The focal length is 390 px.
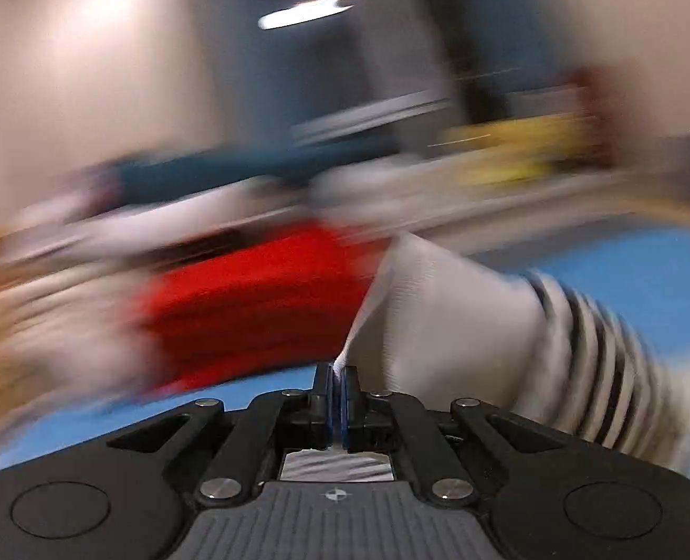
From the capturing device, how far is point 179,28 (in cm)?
123.7

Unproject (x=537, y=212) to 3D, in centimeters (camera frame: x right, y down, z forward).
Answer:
(58.6, -20.5, 108.8)

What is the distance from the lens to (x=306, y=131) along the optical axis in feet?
6.293

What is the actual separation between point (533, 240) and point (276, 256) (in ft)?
2.374

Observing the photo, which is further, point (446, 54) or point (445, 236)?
point (446, 54)

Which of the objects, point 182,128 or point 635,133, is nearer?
point 635,133

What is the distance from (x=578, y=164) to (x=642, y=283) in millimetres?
700

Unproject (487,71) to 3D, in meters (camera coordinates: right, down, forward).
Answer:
(0.735, -1.073, 1.728)

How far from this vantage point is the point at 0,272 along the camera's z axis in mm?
875

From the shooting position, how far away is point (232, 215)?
32.71 inches

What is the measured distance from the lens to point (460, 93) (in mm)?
1798

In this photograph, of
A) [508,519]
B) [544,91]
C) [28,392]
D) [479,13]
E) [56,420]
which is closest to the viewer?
[508,519]

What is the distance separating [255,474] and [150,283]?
32.84 inches

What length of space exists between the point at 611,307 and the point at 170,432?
67.4 cm

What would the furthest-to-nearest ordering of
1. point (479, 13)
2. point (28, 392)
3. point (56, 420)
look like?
1. point (479, 13)
2. point (28, 392)
3. point (56, 420)

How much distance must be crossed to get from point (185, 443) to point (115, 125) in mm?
1523

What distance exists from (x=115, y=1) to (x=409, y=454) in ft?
5.953

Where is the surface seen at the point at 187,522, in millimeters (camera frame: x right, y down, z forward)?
(-24, 37, 48)

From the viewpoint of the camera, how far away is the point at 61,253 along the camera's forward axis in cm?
83.5

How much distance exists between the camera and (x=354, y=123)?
1.903 m

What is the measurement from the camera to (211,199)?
2.613 feet

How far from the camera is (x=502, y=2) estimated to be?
57.36 inches

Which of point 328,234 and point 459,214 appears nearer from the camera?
point 328,234
